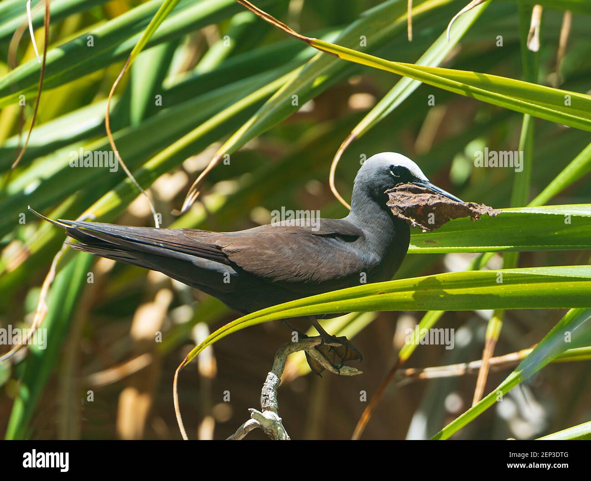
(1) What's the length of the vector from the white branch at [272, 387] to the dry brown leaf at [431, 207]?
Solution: 8.0 inches
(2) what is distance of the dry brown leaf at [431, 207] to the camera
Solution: 28.0 inches
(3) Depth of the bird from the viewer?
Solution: 30.9 inches
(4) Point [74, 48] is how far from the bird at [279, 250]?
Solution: 16.7 inches
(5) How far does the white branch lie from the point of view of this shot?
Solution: 30.1 inches
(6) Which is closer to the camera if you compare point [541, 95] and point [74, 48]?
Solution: point [541, 95]
